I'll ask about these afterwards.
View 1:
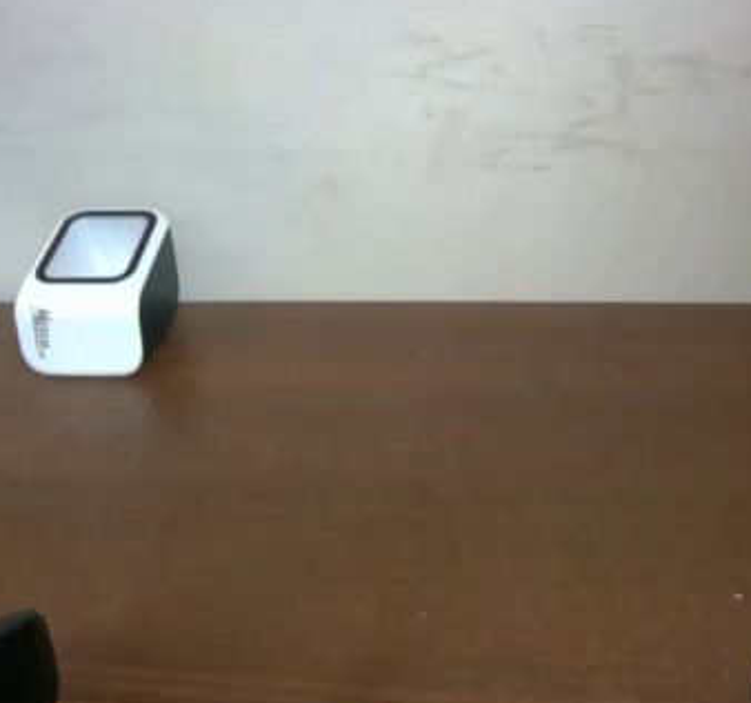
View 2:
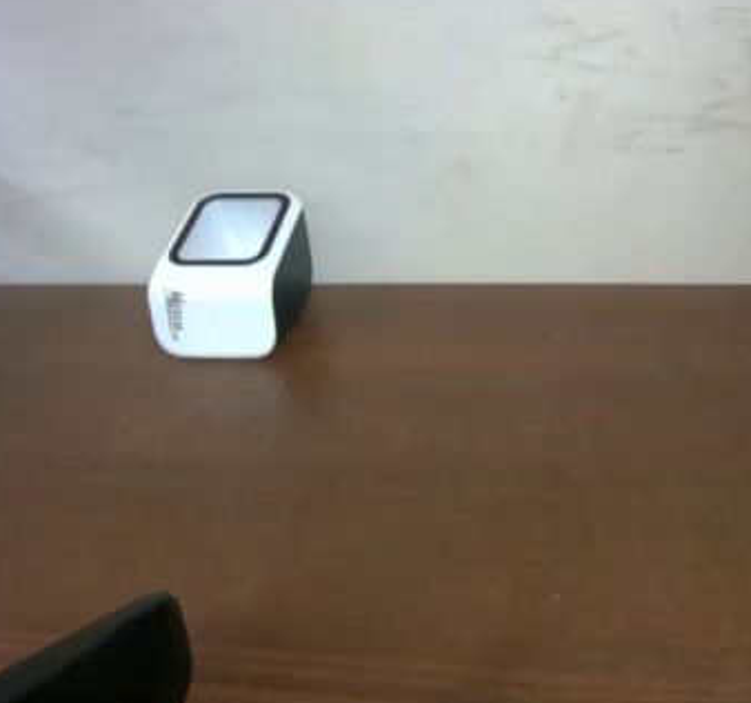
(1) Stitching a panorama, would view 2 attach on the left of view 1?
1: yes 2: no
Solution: 1: yes
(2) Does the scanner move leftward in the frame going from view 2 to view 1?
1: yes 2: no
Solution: 1: yes
